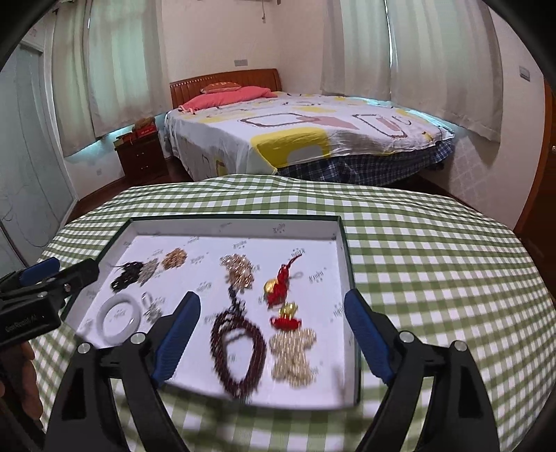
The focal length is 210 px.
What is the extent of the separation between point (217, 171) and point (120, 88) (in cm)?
200.4

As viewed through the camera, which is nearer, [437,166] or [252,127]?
[252,127]

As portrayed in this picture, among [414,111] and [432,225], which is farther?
[414,111]

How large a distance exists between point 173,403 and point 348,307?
169 millimetres

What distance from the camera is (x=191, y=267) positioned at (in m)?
0.256

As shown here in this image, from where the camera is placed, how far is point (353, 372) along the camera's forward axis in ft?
0.419

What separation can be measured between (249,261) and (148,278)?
0.138 m

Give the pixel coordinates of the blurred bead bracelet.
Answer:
(237, 350)

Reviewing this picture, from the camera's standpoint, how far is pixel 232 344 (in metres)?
0.177

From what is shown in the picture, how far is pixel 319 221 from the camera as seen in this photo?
261mm

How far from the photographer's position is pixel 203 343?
17.9cm

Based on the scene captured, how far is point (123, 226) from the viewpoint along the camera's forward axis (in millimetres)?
289

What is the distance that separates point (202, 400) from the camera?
0.446 feet

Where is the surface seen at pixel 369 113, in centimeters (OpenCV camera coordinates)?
(51.4, -65.3, 88.1)

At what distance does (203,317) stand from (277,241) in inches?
5.30

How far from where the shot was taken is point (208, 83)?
1.873 metres

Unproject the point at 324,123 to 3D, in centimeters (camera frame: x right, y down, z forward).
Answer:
(16.6, -35.9, 58.1)

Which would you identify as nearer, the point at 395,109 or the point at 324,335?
the point at 324,335
